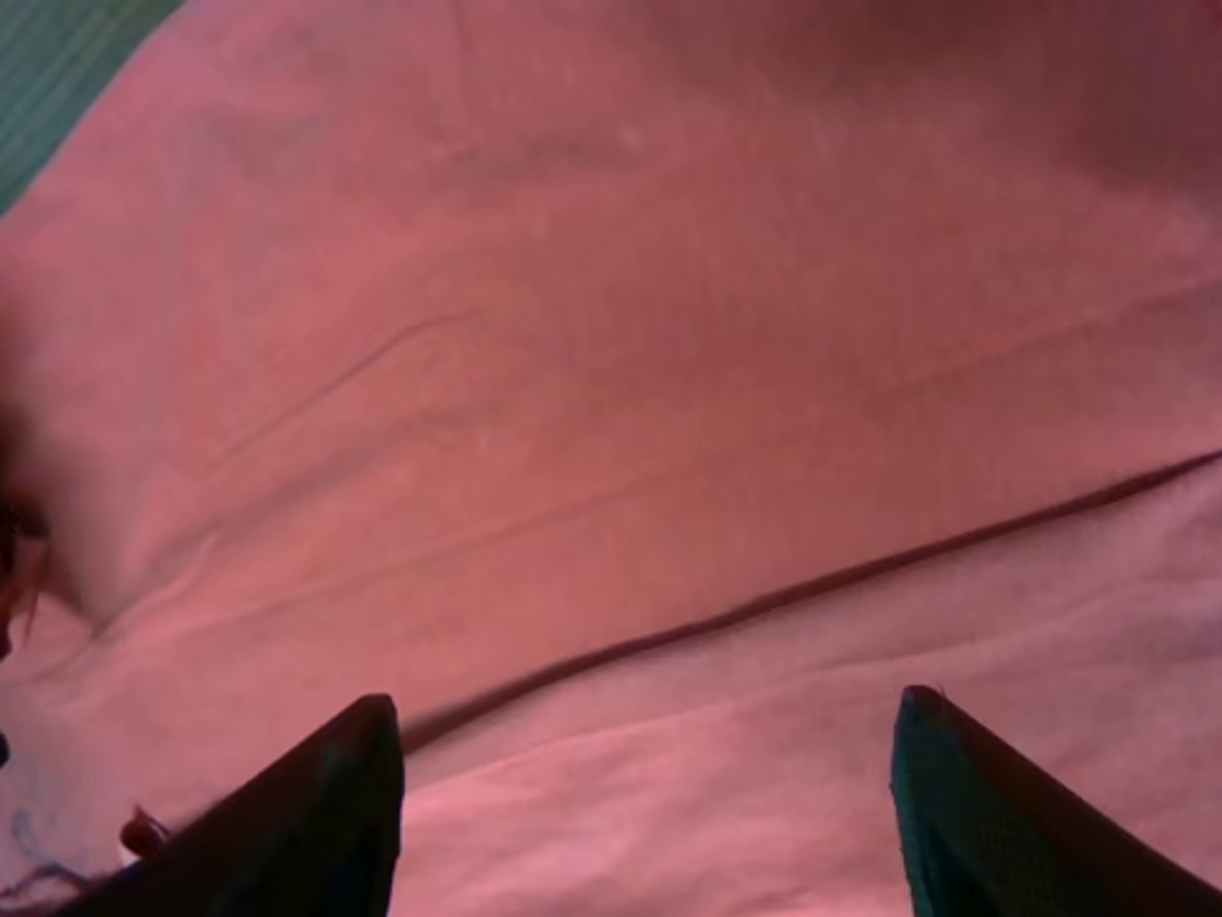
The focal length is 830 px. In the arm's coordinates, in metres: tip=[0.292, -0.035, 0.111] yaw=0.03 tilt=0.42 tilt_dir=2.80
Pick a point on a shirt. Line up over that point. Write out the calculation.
Shirt: at (675, 334)
Spot straight below the gripper: (836, 468)
Error right in the picture ≈ -0.043 m
Error up in the picture ≈ 0.031 m
Picture right, in the arm's axes = (cos(yaw), sin(yaw)) = (cos(0.03), sin(0.03)) = (1.000, 0.030)
Picture up, in the arm's axes = (-sin(yaw), cos(yaw)) = (-0.030, 1.000)
Move = error right * picture right + error up * picture up = -0.043 * (1.000, 0.030) + 0.031 * (-0.030, 1.000) = (-0.044, 0.030) m
New position = tip + move = (0.292, -0.035) + (-0.044, 0.030) = (0.248, -0.005) m
Length of the move = sqrt((-0.044)^2 + 0.030^2) = 0.053 m
Lined up to begin with (within 0.02 m)? 0.053 >= 0.02, so no
